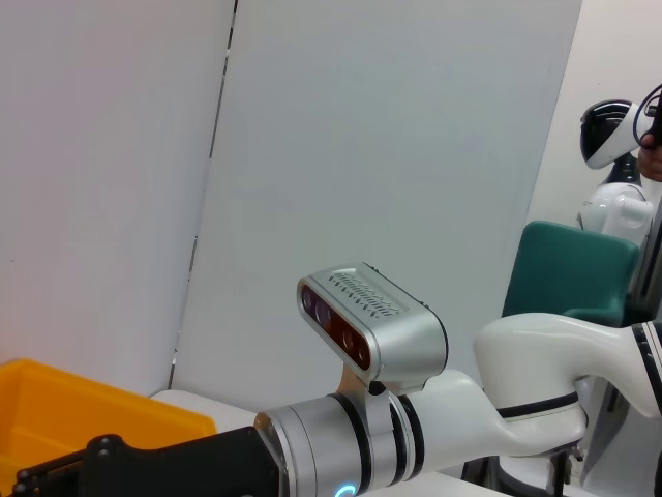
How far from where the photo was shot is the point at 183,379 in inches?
33.87

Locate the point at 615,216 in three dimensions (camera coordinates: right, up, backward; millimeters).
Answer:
(801, 93, -1742)

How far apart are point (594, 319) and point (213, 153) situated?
887mm

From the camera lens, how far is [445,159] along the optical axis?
0.74 meters

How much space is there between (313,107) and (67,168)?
1.049ft

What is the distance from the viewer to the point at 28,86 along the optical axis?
488 mm

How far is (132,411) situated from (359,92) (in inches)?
17.57

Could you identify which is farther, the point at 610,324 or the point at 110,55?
the point at 610,324

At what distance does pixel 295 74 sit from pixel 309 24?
0.06 meters

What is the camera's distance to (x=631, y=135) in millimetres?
1846

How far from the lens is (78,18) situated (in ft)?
1.72

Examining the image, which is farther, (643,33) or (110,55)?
(643,33)

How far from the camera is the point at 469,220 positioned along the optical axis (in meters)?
0.74

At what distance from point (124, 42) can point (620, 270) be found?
4.219 feet

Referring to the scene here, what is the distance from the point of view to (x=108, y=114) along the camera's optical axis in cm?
59.2

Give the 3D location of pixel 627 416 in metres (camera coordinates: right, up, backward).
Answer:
(0.884, -0.483, -1.852)

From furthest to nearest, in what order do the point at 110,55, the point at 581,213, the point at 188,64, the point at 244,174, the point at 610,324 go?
the point at 581,213 > the point at 610,324 > the point at 244,174 > the point at 188,64 > the point at 110,55

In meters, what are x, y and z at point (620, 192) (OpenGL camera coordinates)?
(0.834, 0.166, -1.790)

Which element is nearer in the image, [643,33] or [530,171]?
[530,171]

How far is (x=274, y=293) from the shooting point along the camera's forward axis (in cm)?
81.4

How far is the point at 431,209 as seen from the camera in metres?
0.75

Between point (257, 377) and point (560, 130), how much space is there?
5.483 ft

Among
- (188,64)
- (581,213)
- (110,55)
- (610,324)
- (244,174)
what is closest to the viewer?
(110,55)
